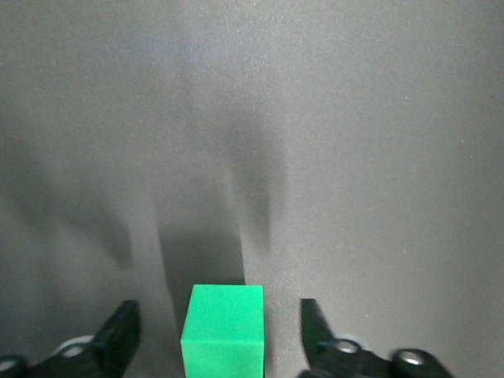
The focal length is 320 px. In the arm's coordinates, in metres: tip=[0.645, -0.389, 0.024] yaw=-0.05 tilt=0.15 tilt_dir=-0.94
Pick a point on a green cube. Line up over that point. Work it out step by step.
Green cube: at (223, 336)
Spot straight below the gripper: (220, 324)
Error right in the picture: about 0.001 m
Error up in the picture: about 0.018 m, after correcting for the viewing angle (in raw pixels, the point is below the landing spot)
Picture right, in the arm's axes = (cos(yaw), sin(yaw)) = (cos(-0.05), sin(-0.05)) = (0.999, -0.050)
Picture up, in the arm's axes = (-sin(yaw), cos(yaw)) = (0.050, 0.999)
Move = error right * picture right + error up * picture up = 0.001 * (0.999, -0.050) + 0.018 * (0.050, 0.999) = (0.002, 0.018) m
Target = tip + move = (0.645, -0.389) + (0.002, 0.018) = (0.647, -0.371) m
Distance to move = sqrt(0.002^2 + 0.018^2) = 0.018 m
Lined up already (within 0.02 m)? 0.018 < 0.02, so yes
